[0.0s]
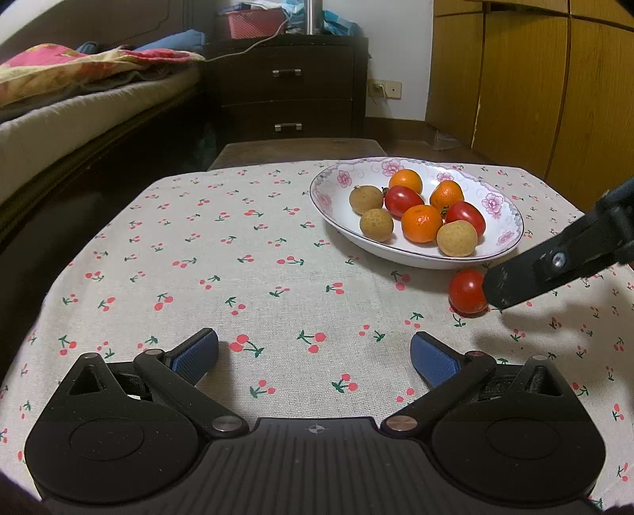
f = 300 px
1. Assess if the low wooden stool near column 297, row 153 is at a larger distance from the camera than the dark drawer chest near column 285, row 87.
no
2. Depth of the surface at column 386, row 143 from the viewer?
approximately 132.7 cm
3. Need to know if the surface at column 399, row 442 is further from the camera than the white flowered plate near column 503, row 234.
no
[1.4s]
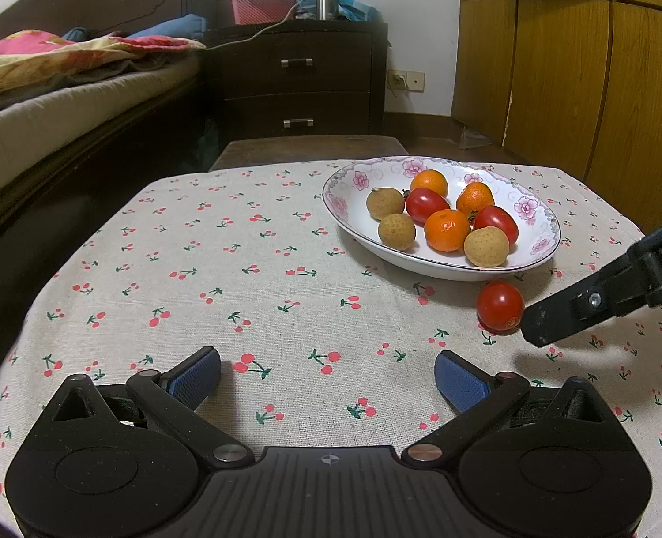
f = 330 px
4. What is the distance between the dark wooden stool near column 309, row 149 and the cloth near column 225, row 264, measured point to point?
approximately 29.3 cm
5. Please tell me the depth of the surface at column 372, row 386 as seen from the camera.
approximately 14.8 cm
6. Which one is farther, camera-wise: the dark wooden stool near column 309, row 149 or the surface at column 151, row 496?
the dark wooden stool near column 309, row 149
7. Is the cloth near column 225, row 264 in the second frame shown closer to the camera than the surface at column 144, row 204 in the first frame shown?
yes
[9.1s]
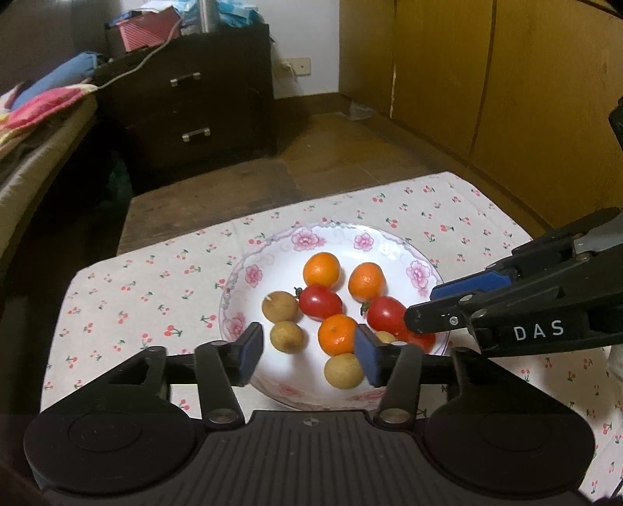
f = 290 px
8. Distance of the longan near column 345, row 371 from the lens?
approximately 19.2 cm
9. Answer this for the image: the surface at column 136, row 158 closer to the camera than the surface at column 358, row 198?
no
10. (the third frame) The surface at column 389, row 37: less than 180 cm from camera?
yes
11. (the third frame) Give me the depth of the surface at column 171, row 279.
approximately 29.1 cm
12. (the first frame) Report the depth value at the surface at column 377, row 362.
approximately 15.0 cm
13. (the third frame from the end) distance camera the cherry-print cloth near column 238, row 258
approximately 21.8 cm
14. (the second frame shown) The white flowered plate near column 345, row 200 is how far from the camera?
approximately 25.8 cm
